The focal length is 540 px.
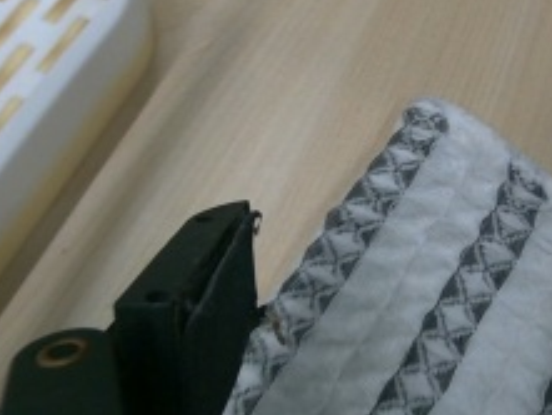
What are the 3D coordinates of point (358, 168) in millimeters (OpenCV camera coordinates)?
(25, -12, 163)

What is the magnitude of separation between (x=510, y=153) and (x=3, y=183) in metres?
0.139

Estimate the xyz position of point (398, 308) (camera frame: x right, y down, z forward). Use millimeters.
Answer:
(34, 28, 146)

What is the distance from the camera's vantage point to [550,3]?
0.180 meters

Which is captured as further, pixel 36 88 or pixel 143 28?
pixel 143 28

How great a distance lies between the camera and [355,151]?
16.5cm

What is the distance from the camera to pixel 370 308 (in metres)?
0.146

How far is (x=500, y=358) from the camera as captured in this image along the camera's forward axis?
138mm

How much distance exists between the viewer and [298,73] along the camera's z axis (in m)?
0.177

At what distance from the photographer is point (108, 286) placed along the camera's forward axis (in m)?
0.156

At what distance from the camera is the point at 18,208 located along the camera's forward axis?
0.501 ft

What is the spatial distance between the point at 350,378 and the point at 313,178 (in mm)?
58

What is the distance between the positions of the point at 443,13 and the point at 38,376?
0.549ft

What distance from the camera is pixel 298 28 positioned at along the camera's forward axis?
18.3 centimetres

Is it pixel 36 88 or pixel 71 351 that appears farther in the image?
pixel 36 88

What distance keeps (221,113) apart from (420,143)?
0.205 feet

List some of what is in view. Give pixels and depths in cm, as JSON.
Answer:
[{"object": "cloth", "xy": [453, 198], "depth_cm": 15.5}]

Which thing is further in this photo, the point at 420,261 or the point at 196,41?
the point at 196,41
